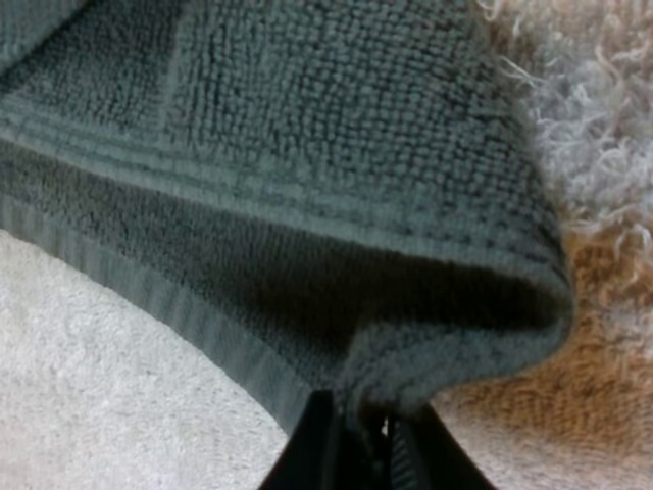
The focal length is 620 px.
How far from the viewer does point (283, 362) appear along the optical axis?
152 millimetres

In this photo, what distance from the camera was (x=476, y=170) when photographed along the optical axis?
0.366 ft

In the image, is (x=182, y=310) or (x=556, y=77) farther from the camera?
(x=182, y=310)

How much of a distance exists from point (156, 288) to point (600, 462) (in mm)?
115

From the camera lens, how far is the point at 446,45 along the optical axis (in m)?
0.112

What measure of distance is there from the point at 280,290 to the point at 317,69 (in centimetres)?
5.3

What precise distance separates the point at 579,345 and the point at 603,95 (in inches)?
2.04

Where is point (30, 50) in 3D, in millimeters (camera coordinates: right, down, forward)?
(-71, -48, 146)

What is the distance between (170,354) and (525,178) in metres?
0.108

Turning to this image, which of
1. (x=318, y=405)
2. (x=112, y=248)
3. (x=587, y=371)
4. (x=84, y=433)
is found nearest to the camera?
(x=318, y=405)

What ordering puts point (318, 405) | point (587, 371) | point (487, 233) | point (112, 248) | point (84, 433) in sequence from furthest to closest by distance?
1. point (84, 433)
2. point (112, 248)
3. point (587, 371)
4. point (487, 233)
5. point (318, 405)

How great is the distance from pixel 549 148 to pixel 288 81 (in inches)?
2.08

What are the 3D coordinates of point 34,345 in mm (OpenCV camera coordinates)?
(-90, 27, 188)

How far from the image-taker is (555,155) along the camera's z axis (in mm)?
125

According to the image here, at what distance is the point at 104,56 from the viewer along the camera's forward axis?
0.140m

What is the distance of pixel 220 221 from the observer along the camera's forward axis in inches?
5.68

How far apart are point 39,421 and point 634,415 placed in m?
0.172

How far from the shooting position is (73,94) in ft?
0.477

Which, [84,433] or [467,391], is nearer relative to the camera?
[467,391]

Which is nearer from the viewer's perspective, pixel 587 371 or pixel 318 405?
pixel 318 405

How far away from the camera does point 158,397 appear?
18.0cm

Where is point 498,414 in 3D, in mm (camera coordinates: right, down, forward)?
(38, 37, 145)

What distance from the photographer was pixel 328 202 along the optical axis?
11.7 cm
